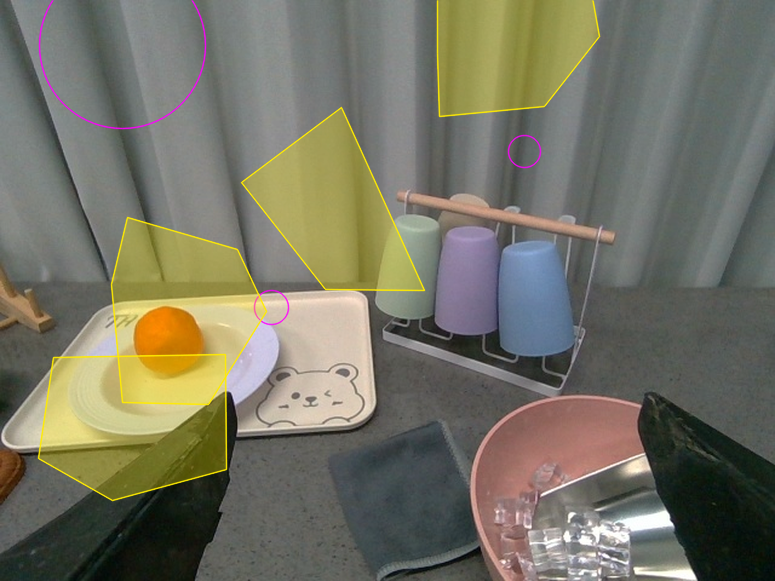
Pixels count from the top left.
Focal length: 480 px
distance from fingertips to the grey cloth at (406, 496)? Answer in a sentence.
The separation between the fingertips and the grey cloth at (406, 496) measures 35.2 centimeters.

